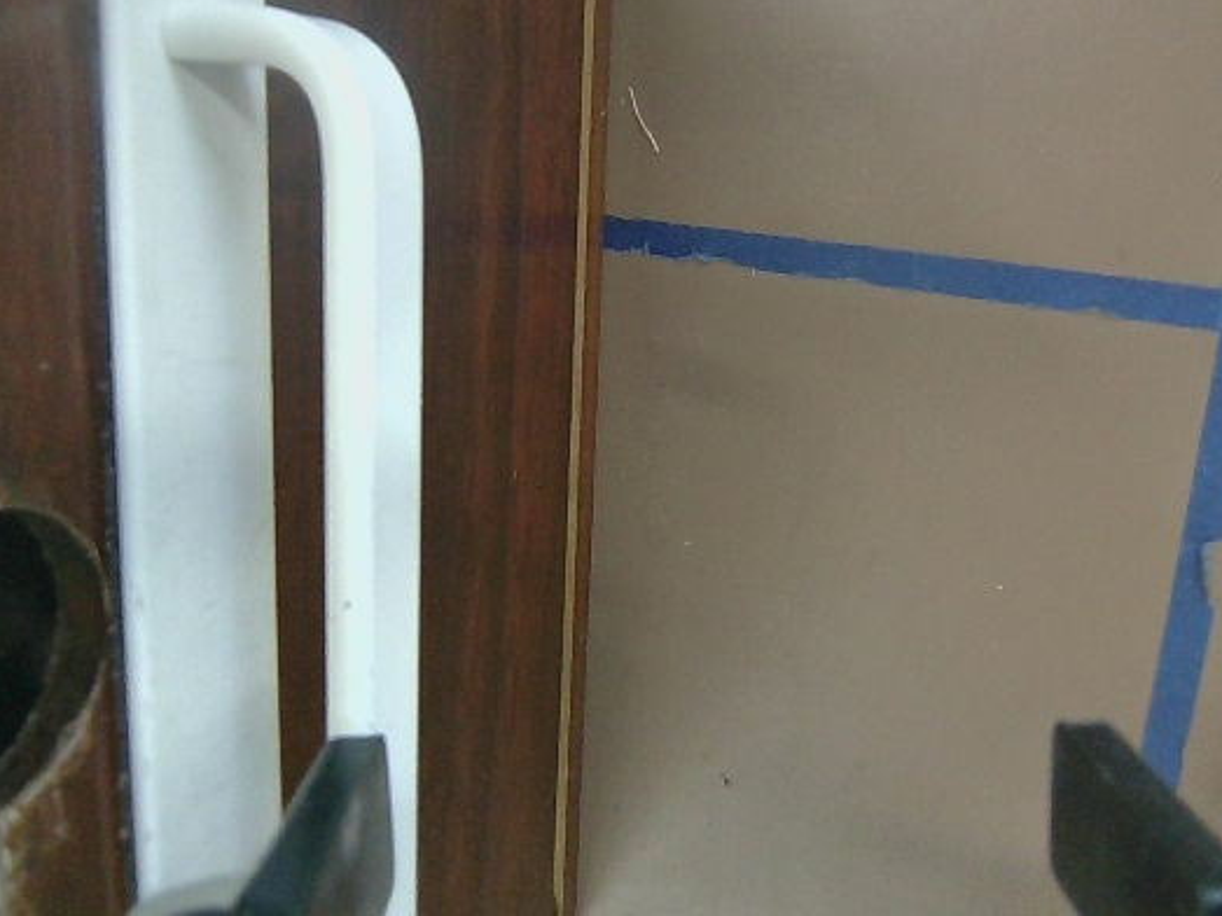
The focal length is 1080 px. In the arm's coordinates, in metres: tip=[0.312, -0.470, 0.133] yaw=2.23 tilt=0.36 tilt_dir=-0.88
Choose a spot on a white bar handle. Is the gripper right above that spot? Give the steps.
White bar handle: pixel (211, 379)
Where the gripper would land: (863, 521)
Error right in the image ~ -0.069 m
Error up in the image ~ 0.057 m
Image right, in the arm's axes = (cos(yaw), sin(yaw)) = (cos(2.23), sin(2.23)) = (-0.612, 0.790)
Image up, in the arm's axes = (-sin(yaw), cos(yaw)) = (-0.790, -0.612)
Move = error right * image right + error up * image up = -0.069 * (-0.612, 0.790) + 0.057 * (-0.790, -0.612) = (-0.003, -0.089) m
Goal = tip + move = (0.312, -0.470) + (-0.003, -0.089) = (0.309, -0.559) m
Length of the move = sqrt((-0.003)**2 + (-0.089)**2) = 0.089 m
Lined up (within 0.02 m)? 0.089 >= 0.02, so no
